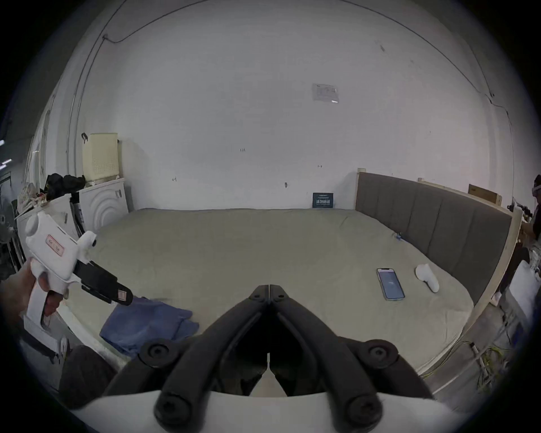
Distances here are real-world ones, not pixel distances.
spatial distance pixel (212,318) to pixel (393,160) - 1669 mm
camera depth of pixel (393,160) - 1118 mm
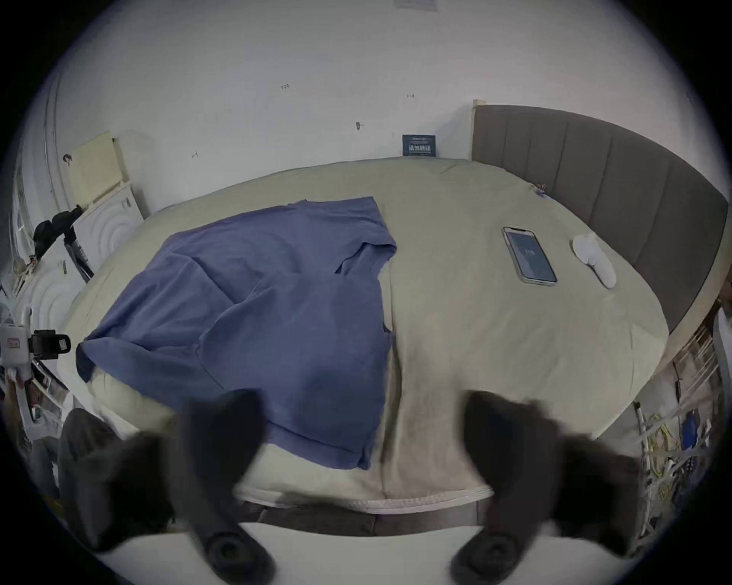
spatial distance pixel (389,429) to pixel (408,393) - 36 mm
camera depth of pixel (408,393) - 178 mm
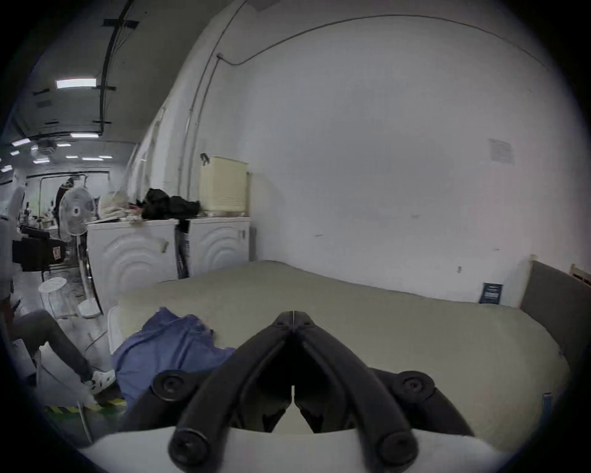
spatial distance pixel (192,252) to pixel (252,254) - 684 mm
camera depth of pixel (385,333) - 525 mm
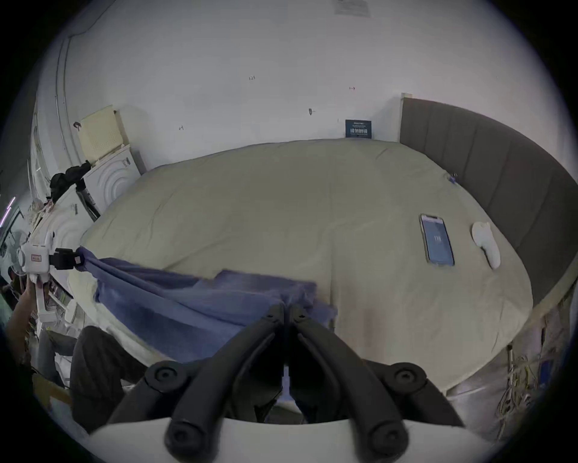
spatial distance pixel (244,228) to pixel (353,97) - 1039 mm
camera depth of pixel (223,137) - 1042 mm
